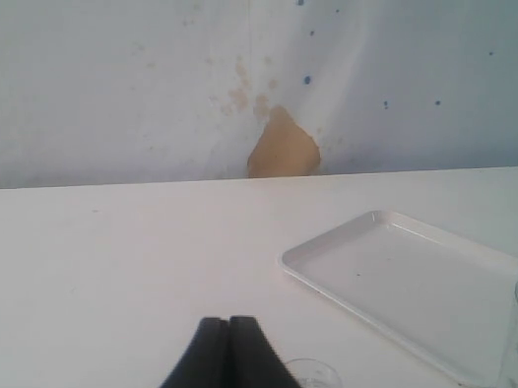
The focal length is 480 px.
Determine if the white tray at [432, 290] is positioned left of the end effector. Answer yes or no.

No.

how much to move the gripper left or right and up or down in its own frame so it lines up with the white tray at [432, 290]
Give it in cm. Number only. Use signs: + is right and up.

[19.4, -15.1]

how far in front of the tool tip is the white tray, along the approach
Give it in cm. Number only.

29.6

